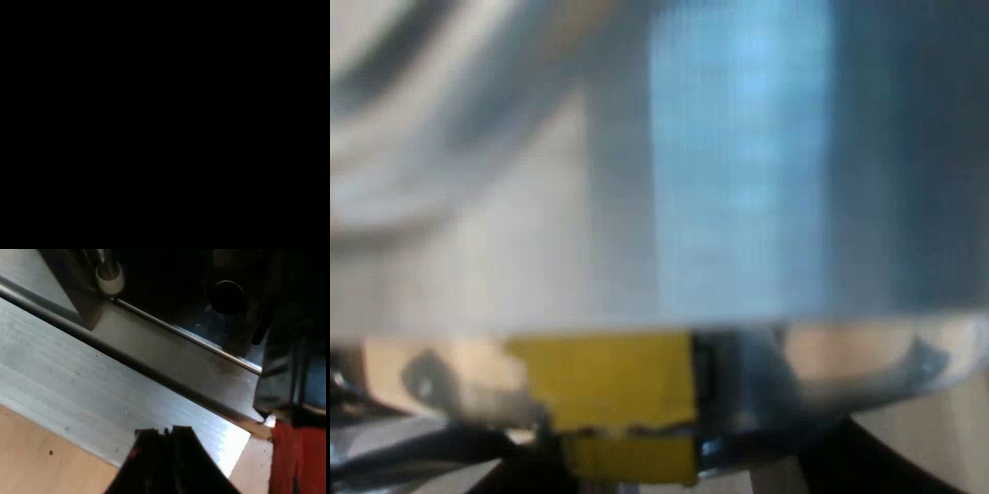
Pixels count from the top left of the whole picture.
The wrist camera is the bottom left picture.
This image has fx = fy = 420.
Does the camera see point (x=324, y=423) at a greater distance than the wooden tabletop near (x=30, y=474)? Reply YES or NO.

NO

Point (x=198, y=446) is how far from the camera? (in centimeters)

About 10.3 centimeters from the camera.

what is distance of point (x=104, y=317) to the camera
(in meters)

I'd say 0.224 meters.

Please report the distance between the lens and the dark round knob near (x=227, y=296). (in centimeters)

I'd say 22.7 centimeters.

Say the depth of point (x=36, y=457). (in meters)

Roughly 0.264 meters from the viewpoint.

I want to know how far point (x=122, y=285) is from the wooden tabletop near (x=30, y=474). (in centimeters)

I'd say 13.8 centimeters.

